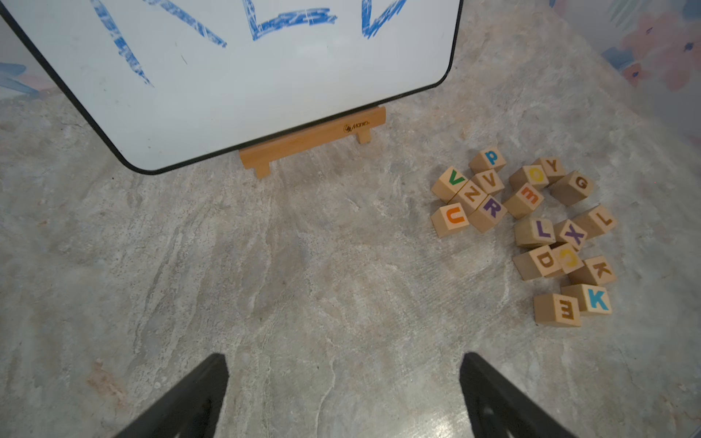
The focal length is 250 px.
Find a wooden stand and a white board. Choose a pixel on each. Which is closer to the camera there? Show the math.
Wooden stand: at (356, 123), depth ≈ 31.3 cm
White board: at (220, 83), depth ≈ 24.7 cm
Depths: 24.7 < 31.3
Closer: white board
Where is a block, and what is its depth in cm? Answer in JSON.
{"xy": [556, 309], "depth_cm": 27.5}
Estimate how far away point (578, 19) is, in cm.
54.2
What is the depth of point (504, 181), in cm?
36.7
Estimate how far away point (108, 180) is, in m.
0.32
